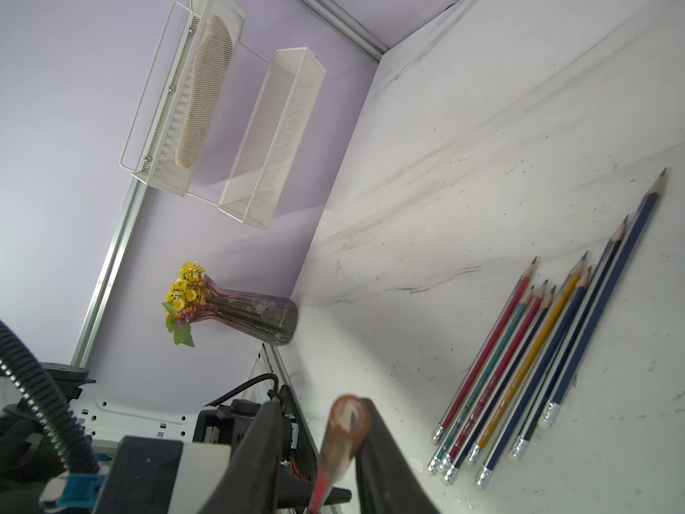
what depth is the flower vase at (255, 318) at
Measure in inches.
23.9 in

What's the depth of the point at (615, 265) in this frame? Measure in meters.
0.223 m

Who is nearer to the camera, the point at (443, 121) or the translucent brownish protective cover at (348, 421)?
The translucent brownish protective cover at (348, 421)

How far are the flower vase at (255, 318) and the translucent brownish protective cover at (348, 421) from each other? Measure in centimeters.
56.7 cm

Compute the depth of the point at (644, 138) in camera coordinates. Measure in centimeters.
23.7 cm

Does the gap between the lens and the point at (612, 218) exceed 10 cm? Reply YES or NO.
YES

